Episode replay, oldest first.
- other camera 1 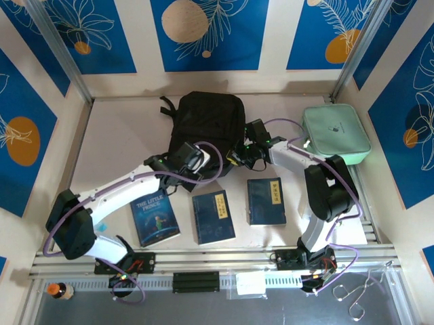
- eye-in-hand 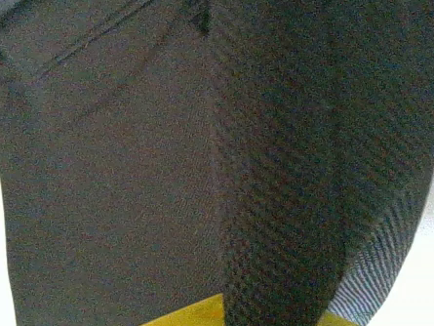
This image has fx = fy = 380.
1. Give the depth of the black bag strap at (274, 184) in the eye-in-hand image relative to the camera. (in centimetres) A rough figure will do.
6cm
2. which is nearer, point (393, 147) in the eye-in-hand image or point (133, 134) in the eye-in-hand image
point (393, 147) in the eye-in-hand image
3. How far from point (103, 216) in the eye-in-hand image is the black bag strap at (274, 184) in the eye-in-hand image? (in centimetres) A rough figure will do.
15cm
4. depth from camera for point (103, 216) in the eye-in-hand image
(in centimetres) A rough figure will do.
20cm
